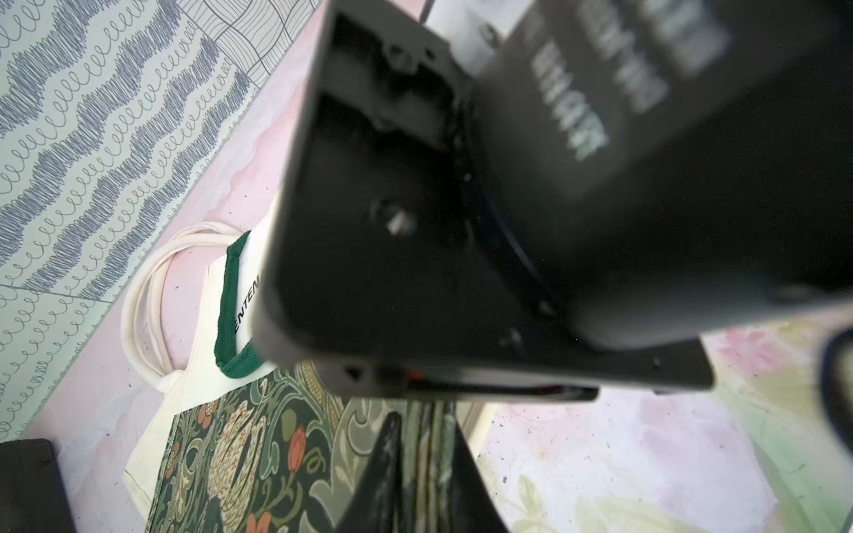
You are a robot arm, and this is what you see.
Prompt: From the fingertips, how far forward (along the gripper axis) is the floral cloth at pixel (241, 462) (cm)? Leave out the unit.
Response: 7.4

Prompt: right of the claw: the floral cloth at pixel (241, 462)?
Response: No

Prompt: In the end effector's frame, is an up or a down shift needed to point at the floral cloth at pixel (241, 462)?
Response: down

